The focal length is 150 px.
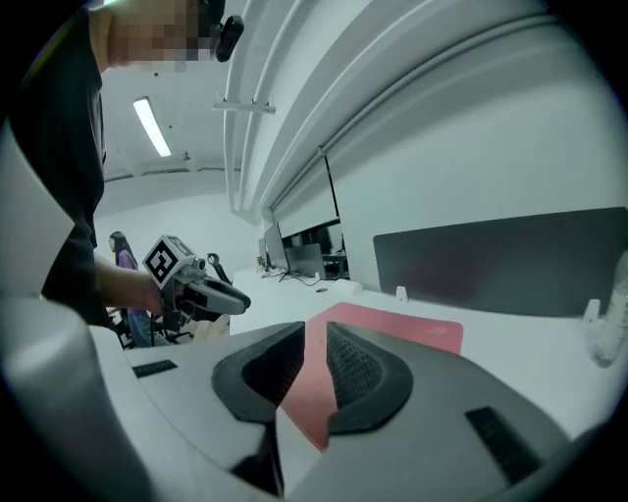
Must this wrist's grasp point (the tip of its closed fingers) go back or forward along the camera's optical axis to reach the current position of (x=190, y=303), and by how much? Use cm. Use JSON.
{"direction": "forward", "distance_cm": 8.5}

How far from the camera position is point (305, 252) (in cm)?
107.9

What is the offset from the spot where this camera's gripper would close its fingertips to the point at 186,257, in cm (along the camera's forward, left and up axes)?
(9.7, 21.2, 4.0)

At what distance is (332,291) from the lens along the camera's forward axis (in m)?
0.747

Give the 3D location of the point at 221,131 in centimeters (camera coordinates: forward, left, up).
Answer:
(191.2, 166.0, 205.9)

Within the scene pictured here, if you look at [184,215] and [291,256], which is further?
[184,215]

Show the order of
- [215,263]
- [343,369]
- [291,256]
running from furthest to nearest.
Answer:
[215,263], [291,256], [343,369]

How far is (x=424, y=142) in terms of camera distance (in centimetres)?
49.4

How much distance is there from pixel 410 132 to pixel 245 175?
179.1 centimetres

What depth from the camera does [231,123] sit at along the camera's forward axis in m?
0.811

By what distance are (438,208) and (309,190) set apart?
1161 mm

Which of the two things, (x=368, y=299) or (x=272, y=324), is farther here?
(x=368, y=299)

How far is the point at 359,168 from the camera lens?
2.793 ft

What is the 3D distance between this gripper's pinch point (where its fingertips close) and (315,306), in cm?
54.7

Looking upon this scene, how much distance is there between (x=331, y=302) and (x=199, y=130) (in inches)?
127.38

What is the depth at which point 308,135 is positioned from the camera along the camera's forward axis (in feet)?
3.015

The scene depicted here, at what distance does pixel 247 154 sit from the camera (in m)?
1.260

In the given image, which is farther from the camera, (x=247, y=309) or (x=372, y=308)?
(x=247, y=309)

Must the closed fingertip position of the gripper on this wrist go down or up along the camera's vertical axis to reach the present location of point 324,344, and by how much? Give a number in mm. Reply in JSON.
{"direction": "down", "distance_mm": 205}

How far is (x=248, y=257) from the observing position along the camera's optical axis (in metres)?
3.024

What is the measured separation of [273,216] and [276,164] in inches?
48.06

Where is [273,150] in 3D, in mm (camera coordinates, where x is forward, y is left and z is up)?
(1281, 427, 986)

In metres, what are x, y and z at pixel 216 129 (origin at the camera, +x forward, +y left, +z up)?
(1.832, 1.713, 2.055)

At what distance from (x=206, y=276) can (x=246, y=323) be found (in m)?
0.392

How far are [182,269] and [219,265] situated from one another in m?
1.898

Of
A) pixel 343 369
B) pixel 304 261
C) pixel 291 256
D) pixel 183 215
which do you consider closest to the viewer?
pixel 343 369

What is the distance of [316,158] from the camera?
1.169 meters
